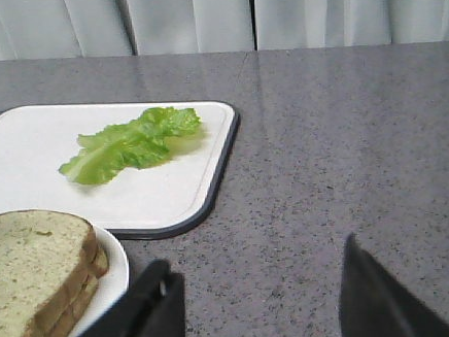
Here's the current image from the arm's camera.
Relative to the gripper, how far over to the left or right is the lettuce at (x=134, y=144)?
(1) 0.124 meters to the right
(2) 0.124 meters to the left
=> 2
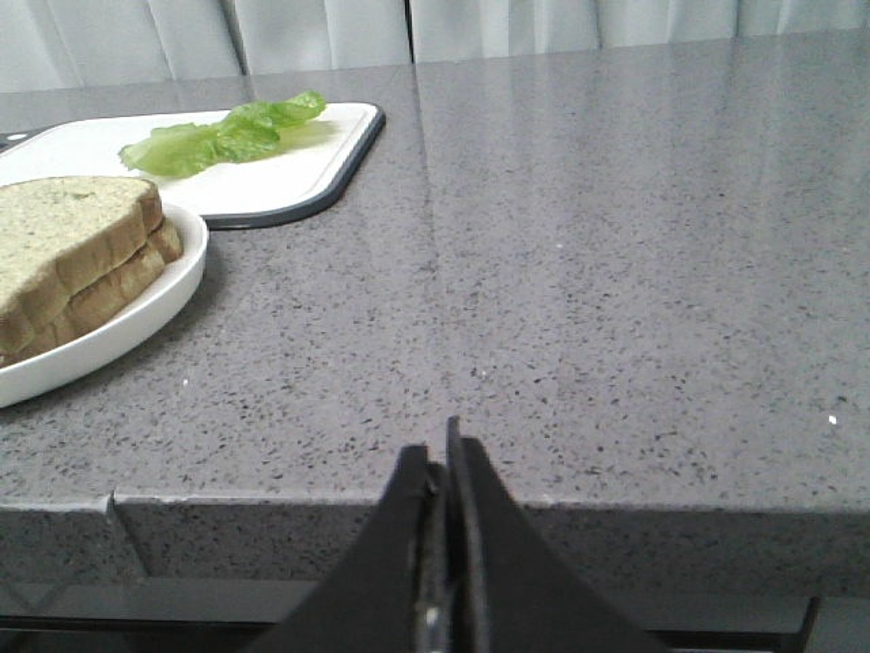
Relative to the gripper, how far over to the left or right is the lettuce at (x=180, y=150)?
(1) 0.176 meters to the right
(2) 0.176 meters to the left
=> 2
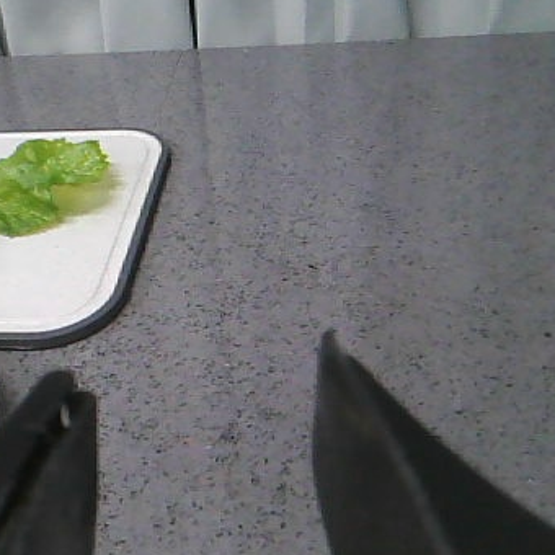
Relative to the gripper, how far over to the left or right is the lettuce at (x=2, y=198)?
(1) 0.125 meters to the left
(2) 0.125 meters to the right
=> 1
